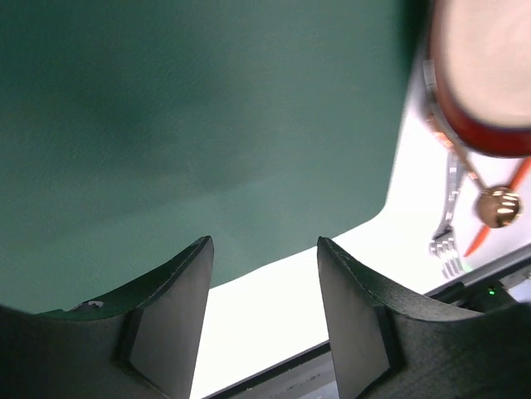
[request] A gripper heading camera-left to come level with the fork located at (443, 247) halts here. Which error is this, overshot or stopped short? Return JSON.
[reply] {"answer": "overshot"}
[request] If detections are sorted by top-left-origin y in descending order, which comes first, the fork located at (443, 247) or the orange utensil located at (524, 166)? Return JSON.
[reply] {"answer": "the fork"}
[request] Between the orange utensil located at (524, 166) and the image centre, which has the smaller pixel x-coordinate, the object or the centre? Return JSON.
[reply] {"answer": "the centre"}
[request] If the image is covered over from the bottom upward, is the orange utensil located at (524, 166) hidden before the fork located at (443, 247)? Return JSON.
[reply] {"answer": "no"}
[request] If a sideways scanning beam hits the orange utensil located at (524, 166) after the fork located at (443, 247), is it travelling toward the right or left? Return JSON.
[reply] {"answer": "right"}
